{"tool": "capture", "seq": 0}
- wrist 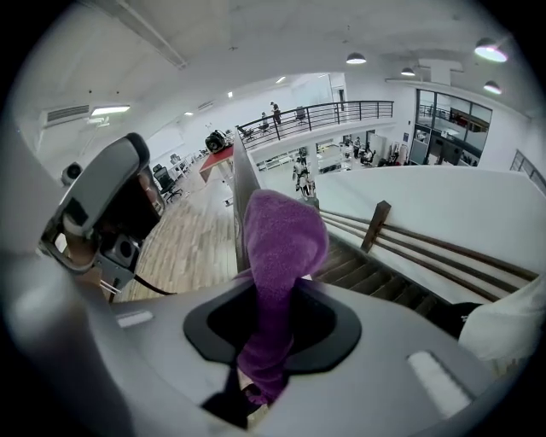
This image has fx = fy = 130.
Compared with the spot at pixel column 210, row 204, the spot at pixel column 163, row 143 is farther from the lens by 2.16 metres.
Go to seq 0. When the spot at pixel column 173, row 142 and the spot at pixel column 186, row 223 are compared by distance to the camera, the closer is the spot at pixel column 186, row 223.
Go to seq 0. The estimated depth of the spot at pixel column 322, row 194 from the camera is 3.28 metres.
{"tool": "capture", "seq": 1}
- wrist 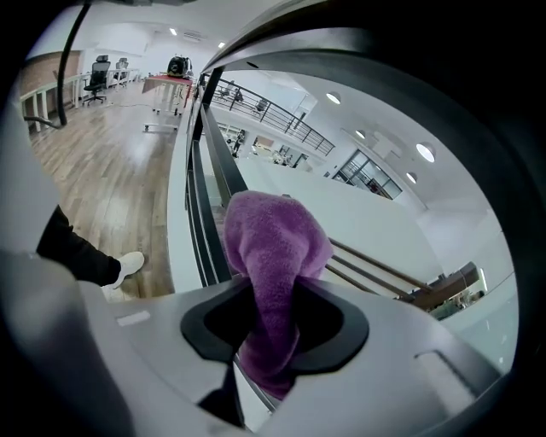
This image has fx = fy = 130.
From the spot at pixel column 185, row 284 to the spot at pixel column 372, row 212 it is 1.67 metres.
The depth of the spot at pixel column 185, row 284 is 0.54 metres.
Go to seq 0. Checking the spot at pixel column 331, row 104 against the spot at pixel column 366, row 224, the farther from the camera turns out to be the spot at pixel column 331, row 104.
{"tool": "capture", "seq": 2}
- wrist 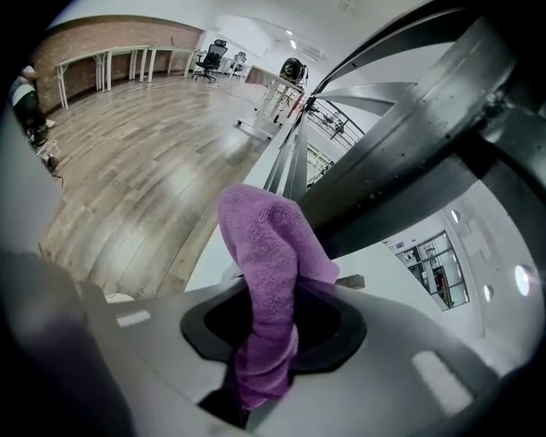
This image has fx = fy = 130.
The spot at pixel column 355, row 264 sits 1.44 metres from the camera.
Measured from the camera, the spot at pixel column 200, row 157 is 0.91 metres away.
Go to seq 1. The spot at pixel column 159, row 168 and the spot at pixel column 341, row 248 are 2.16 metres apart.
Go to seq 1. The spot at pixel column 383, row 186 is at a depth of 5.31 metres.
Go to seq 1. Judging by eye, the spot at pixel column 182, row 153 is 1.12 metres from the camera.
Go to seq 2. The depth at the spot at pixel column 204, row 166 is 0.89 metres.
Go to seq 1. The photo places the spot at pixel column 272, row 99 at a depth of 5.87 metres.
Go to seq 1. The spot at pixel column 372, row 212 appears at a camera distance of 1.17 metres.
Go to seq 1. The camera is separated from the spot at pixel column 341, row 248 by 1.41 metres.
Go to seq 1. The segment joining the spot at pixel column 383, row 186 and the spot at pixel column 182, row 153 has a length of 7.78 metres.
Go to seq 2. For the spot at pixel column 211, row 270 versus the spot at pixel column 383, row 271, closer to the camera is the spot at pixel column 211, row 270.
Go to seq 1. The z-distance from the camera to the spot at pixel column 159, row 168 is 0.97 metres.
